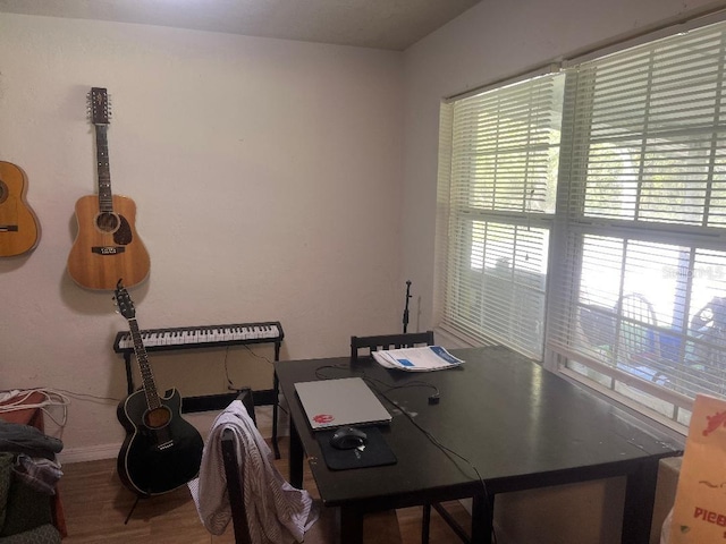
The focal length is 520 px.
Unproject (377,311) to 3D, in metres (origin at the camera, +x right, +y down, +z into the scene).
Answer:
(0.09, 0.26, 3.43)

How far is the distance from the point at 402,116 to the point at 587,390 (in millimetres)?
2065

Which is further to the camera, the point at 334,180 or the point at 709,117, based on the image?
the point at 334,180

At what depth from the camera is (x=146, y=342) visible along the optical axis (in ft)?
8.98

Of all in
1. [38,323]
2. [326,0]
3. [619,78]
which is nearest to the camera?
[619,78]

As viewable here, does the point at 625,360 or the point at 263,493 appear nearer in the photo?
the point at 263,493

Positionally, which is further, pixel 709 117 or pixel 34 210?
pixel 34 210

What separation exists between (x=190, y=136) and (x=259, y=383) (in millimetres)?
1528

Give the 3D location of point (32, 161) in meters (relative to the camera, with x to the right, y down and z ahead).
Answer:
(-1.73, -0.58, 2.70)

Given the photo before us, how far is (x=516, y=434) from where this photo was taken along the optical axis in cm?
149

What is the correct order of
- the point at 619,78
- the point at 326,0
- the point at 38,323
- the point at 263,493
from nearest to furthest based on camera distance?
the point at 263,493
the point at 619,78
the point at 326,0
the point at 38,323

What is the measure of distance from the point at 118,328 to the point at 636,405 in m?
2.61

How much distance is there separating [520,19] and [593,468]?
5.72 ft

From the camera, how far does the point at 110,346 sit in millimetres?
2939

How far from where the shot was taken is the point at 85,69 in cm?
271

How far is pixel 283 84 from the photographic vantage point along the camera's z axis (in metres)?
3.03

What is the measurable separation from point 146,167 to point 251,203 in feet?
1.97

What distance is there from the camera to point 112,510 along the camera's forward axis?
2525mm

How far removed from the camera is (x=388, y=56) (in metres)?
3.20

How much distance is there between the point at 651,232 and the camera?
1.64m

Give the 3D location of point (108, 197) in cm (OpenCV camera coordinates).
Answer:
(-134, -39, 271)

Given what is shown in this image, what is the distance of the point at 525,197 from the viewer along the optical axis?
7.38 ft

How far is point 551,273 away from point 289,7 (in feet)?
5.65
